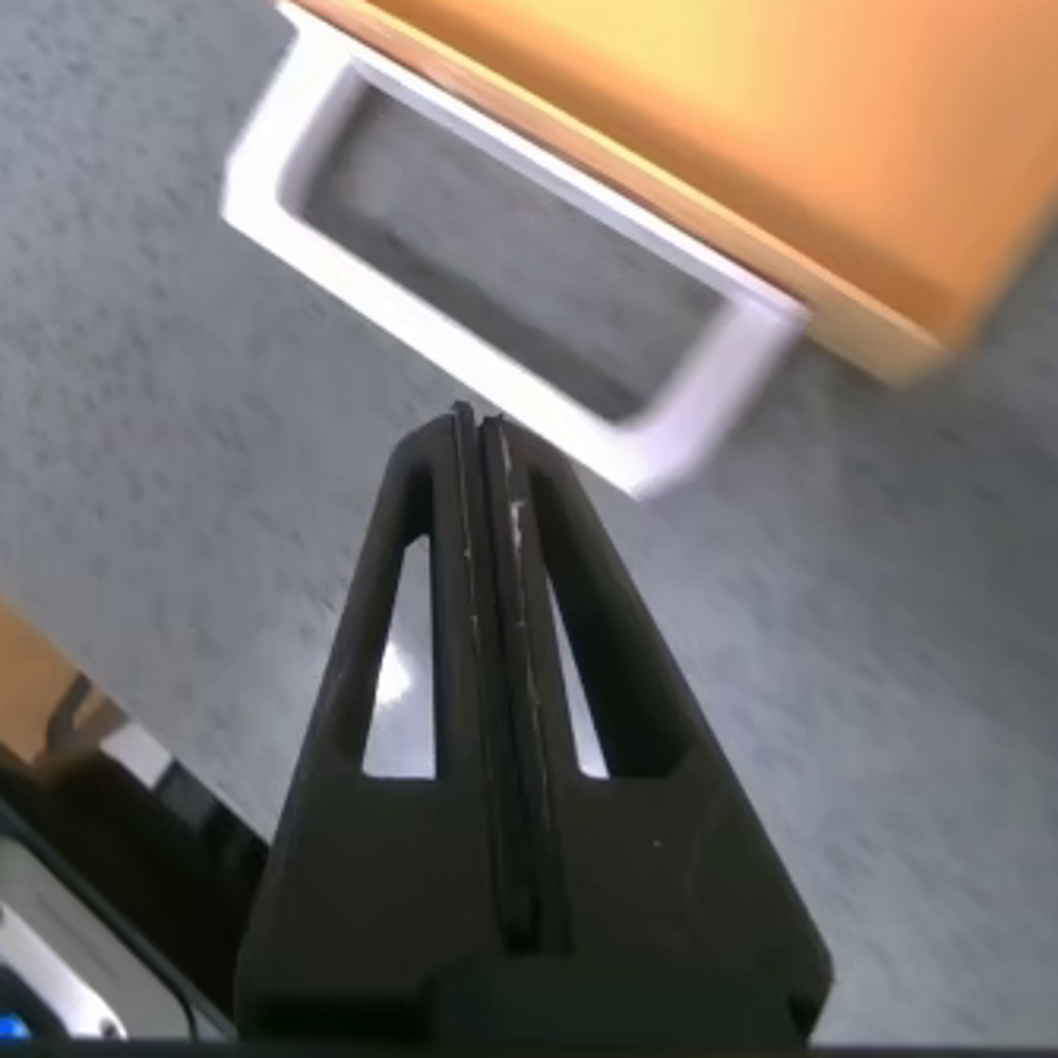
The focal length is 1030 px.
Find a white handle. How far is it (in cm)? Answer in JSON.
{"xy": [642, 453], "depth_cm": 24.1}
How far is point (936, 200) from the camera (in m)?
0.26
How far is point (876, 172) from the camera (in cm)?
26.0
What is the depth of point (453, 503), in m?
0.11
